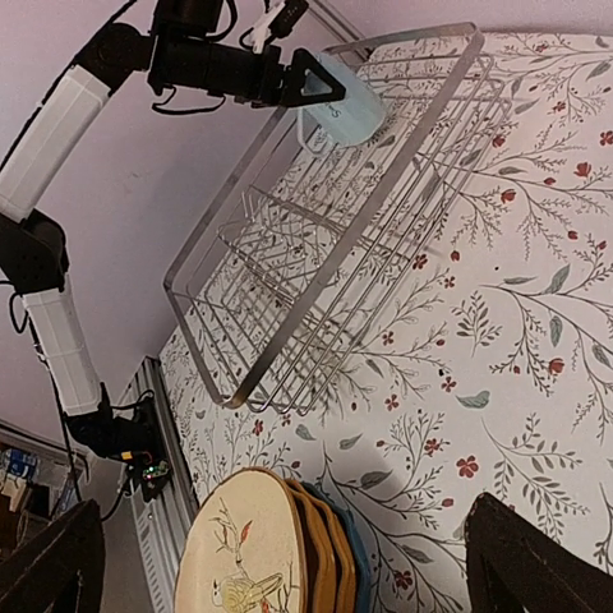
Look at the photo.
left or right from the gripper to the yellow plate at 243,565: Left
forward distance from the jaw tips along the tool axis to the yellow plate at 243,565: 13.3 cm
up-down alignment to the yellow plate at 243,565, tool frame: Down 24.3 cm
